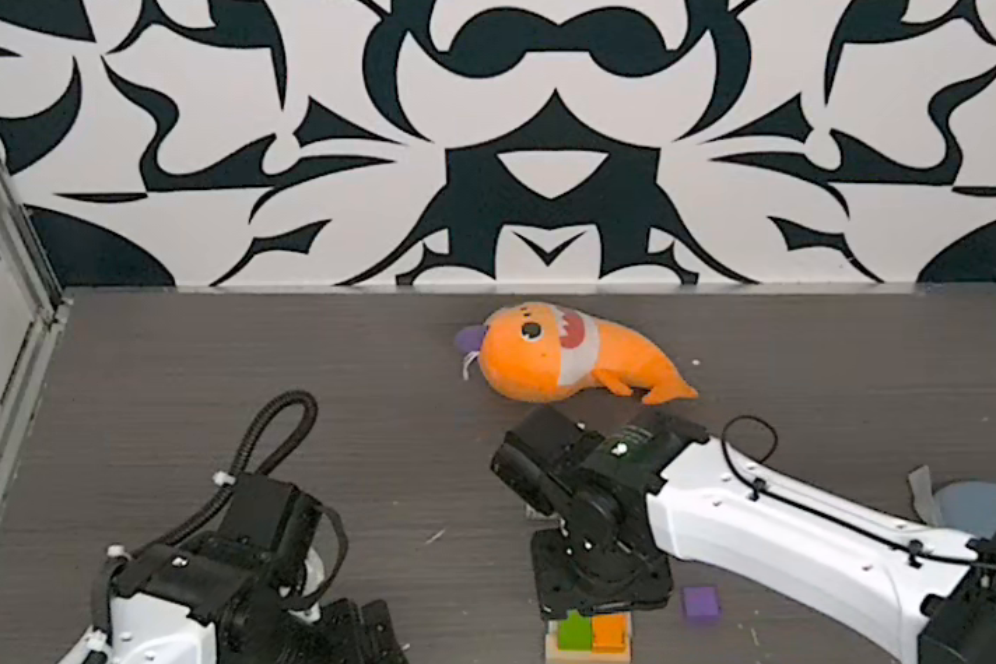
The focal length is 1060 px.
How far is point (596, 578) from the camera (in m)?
0.759
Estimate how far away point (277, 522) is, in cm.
69.4
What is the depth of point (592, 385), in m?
1.102
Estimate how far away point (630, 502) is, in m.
0.638
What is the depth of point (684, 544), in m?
0.632
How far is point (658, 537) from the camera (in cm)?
64.1
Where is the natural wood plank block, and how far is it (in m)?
(557, 656), 0.935 m
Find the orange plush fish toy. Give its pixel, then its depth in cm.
(540, 365), 106.5 cm
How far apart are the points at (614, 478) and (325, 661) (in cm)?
26.4
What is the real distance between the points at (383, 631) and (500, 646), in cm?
19.9
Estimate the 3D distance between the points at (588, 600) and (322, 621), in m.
0.198
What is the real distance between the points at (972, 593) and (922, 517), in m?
0.517
